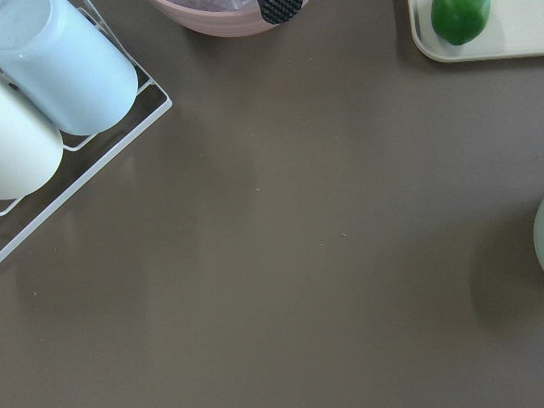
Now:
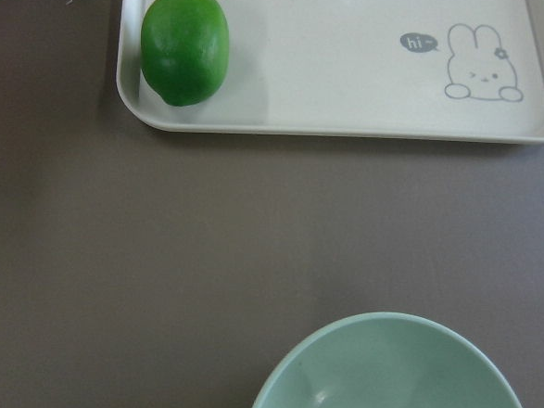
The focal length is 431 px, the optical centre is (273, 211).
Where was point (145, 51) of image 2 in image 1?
[441, 9]
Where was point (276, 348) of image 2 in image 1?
[528, 191]
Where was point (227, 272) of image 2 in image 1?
[492, 147]
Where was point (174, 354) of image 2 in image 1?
[468, 197]
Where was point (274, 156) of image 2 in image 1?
[512, 72]
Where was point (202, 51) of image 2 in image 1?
[481, 6]
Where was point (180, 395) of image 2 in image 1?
[475, 219]
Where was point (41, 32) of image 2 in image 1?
[349, 5]
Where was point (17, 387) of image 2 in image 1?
[383, 218]
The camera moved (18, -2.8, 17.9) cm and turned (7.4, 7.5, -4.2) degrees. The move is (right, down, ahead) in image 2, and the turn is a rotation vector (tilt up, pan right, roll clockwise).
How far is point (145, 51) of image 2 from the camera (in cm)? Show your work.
In image 1: (441, 9)
Lens distortion: small
Corrected for the turn = (441, 9) rotated by (-7.4, -7.5, 4.2) degrees = (384, 90)
Shift in x = 384 − 145 = 239 px
Pixels from centre = 384 − 273 = 111 px
Depth = (focal length × move right − pixels from centre × move ahead) / shift = (431 × 18 − 111 × 17.9) / 239 = (7758 − 1986.9) / 239 = 5771.1 / 239 = 24.1 cm
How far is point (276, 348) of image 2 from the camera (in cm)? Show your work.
In image 1: (528, 191)
Lens distortion: small
Corrected for the turn = (528, 191) rotated by (-7.4, -7.5, 4.2) degrees = (457, 262)
Shift in x = 457 − 276 = 181 px
Pixels from centre = 457 − 273 = 184 px
Depth = (focal length × move right − pixels from centre × move ahead) / shift = (431 × 18 − 184 × 17.9) / 181 = (7758 − 3293.6) / 181 = 4464.4 / 181 = 24.7 cm
